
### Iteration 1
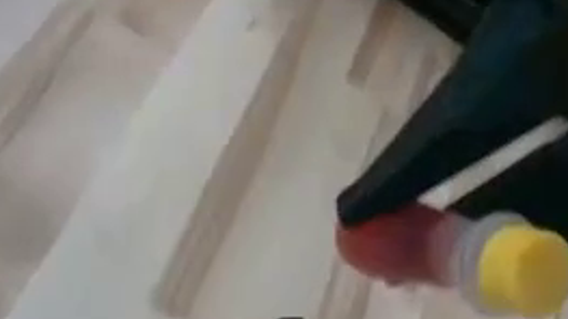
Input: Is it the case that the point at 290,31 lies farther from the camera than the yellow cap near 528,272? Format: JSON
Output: {"value": true}
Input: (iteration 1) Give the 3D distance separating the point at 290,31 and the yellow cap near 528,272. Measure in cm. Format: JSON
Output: {"value_cm": 32.6}
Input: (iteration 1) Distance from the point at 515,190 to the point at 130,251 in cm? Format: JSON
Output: {"value_cm": 19.8}

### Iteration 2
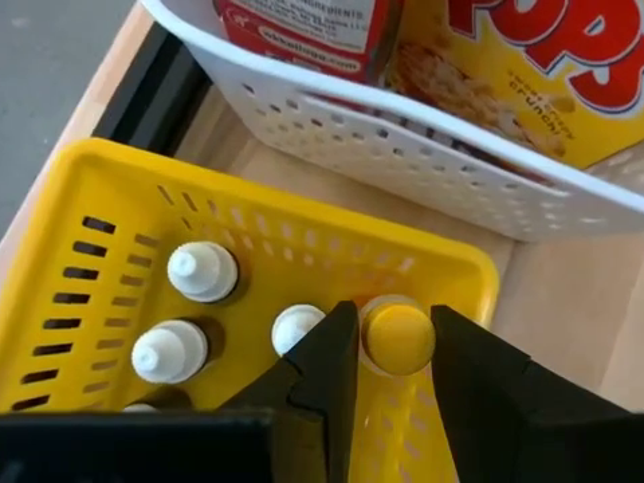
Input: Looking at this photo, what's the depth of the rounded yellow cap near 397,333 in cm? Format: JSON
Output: {"value_cm": 9.6}
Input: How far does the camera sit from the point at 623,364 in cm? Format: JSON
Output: {"value_cm": 15.7}
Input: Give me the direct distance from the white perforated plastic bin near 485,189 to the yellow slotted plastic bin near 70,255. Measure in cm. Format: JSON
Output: {"value_cm": 11.1}
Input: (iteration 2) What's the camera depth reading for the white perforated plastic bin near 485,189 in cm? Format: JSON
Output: {"value_cm": 10.8}
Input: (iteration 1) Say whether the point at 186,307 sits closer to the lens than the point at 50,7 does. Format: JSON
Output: {"value": true}
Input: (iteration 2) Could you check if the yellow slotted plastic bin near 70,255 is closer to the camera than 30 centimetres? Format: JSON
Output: {"value": true}
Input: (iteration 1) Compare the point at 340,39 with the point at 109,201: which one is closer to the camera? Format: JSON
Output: {"value": "point at 109,201"}
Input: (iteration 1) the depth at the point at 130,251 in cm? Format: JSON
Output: {"value_cm": 31.5}
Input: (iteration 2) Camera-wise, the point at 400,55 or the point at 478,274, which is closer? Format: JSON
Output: {"value": "point at 478,274"}
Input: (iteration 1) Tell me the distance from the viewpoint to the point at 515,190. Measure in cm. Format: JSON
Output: {"value_cm": 16.2}
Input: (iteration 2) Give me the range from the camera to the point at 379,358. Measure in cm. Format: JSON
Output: {"value_cm": 9.6}
